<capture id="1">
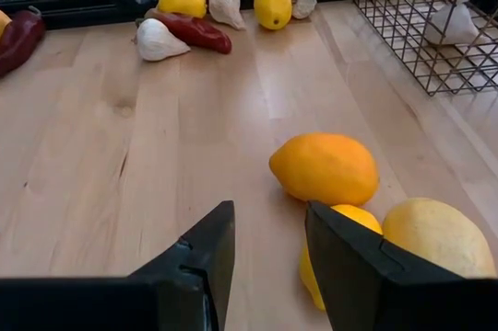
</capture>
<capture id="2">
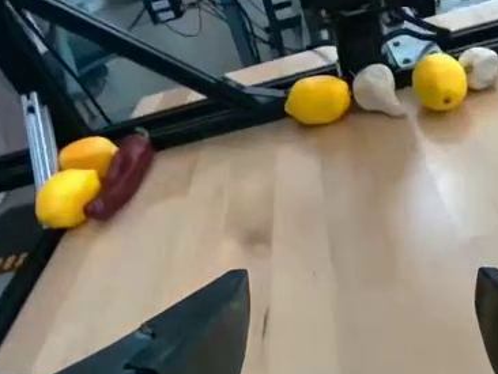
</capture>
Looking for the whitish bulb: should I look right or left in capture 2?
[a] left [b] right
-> [b] right
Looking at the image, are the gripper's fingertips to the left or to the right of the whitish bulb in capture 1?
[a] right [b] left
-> [a] right
